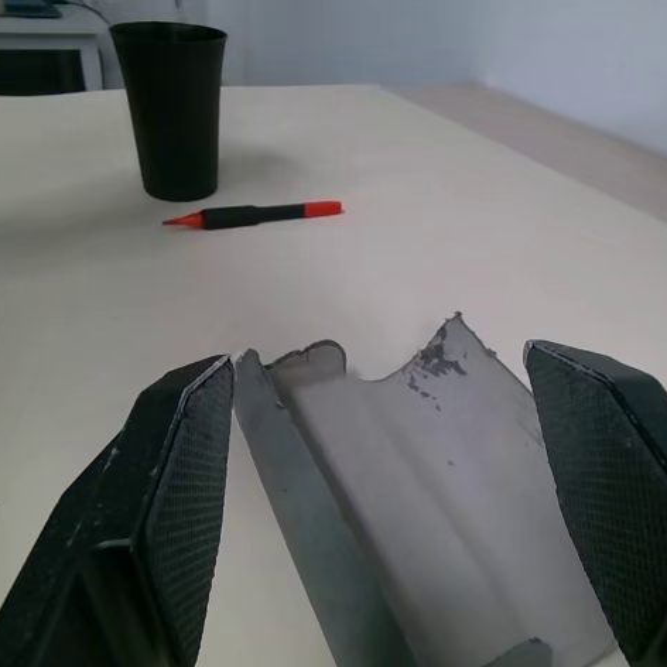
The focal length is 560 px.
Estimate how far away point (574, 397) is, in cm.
8.3
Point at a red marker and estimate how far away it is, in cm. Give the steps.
Position in the image: (249, 215)
Opposite edges: (163, 223), (340, 208)
Apparent size = √((340 − 163)² + (223 − 208)²) = 178 px
True size ≈ 13.5 cm
Distance from the camera = focal length × true size ÷ apparent size = 560 × 13.5 ÷ 178 = 42.5 cm
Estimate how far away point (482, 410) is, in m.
0.24
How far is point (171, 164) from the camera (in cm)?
41.5
